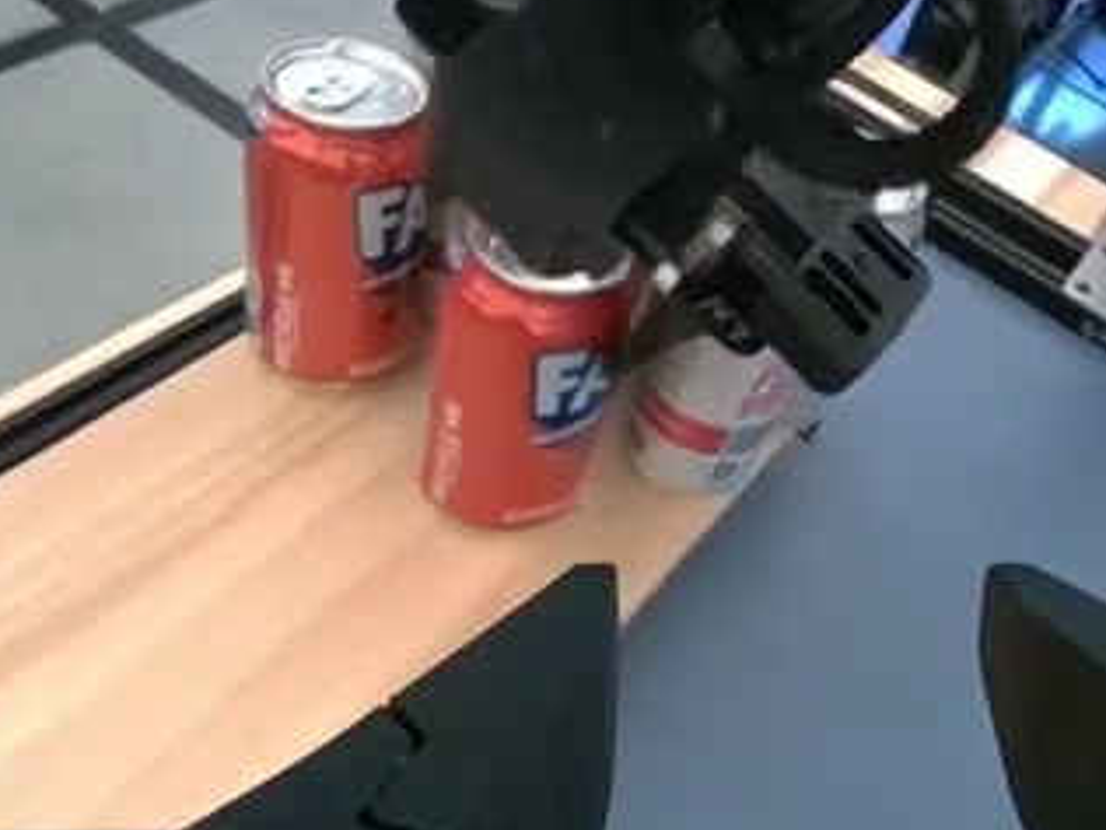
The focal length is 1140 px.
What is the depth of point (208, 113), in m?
1.985
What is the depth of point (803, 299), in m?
0.302
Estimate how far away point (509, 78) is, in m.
0.248
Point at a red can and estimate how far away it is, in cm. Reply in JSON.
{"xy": [341, 103], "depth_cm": 38.4}
